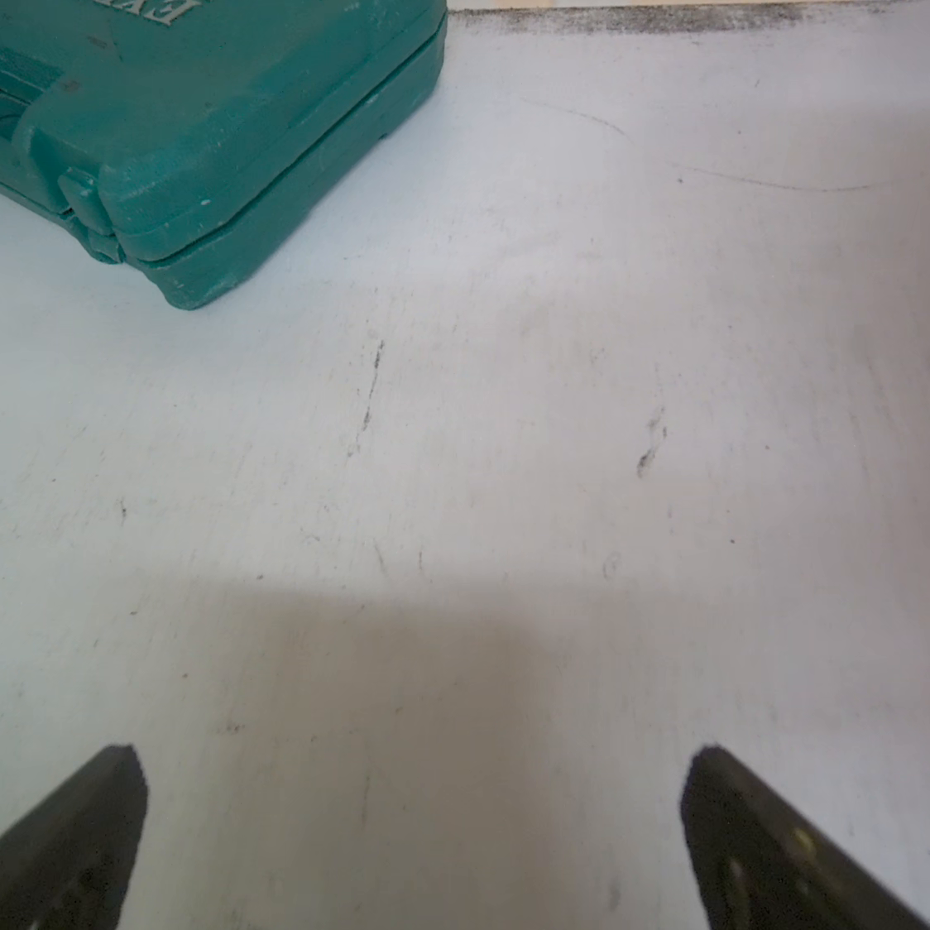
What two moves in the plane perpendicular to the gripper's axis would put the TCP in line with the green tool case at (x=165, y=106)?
left by 0.085 m, up by 0.104 m
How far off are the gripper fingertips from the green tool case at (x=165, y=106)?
around 0.206 m
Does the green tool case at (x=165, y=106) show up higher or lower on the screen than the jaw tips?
higher
